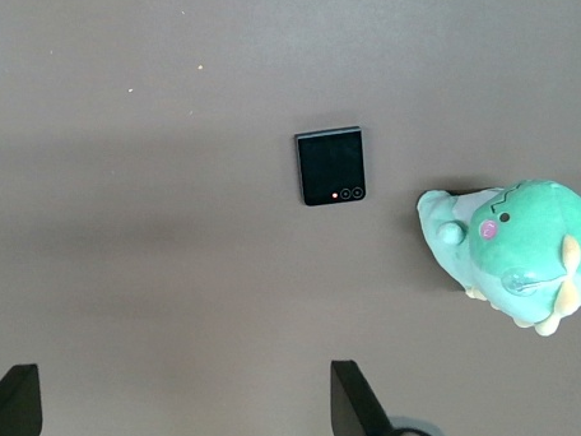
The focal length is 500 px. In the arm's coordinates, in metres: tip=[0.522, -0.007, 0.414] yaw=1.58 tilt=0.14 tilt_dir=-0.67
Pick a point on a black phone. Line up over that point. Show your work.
Black phone: pixel (330, 154)
Where the gripper would land: (236, 164)
Error right in the picture ≈ 0.106 m
Error up in the picture ≈ 0.011 m
Picture right, in the arm's axes = (cos(yaw), sin(yaw)) = (cos(1.58), sin(1.58)) = (-0.009, 1.000)
Picture up, in the arm's axes = (-sin(yaw), cos(yaw)) = (-1.000, -0.009)
Move = error right × picture right + error up × picture up = 0.106 × (-0.009, 1.000) + 0.011 × (-1.000, -0.009) = (-0.012, 0.106) m
Goal = tip + move = (0.522, -0.007) + (-0.012, 0.106) = (0.510, 0.099) m
Length of the move = √((-0.012)² + 0.106²) = 0.107 m
Lined up already (within 0.02 m)? 0.107 ≥ 0.02, so no
